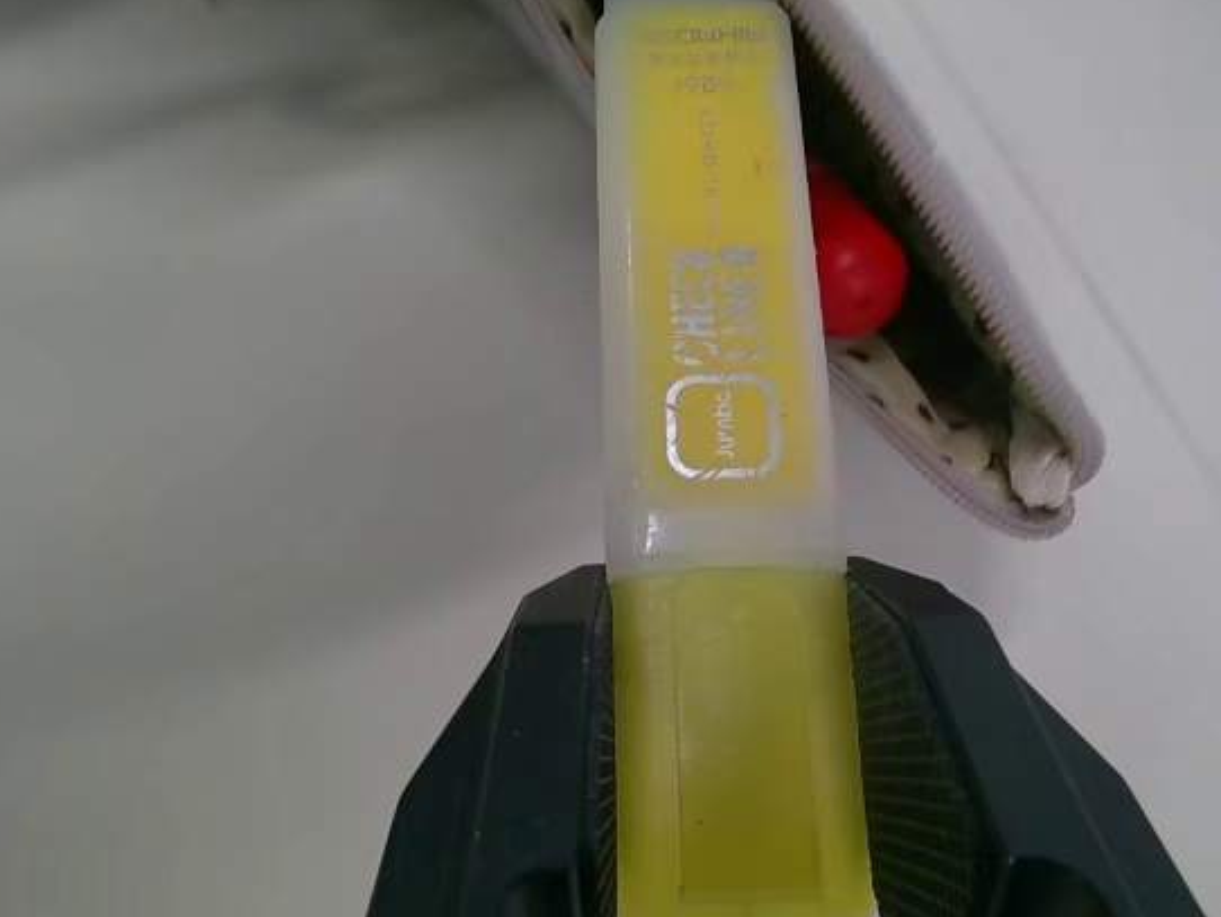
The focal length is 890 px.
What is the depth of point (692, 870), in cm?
8.1
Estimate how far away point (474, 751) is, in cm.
6.6
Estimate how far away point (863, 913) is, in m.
0.08
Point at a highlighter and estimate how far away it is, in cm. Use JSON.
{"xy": [735, 760], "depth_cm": 8.3}
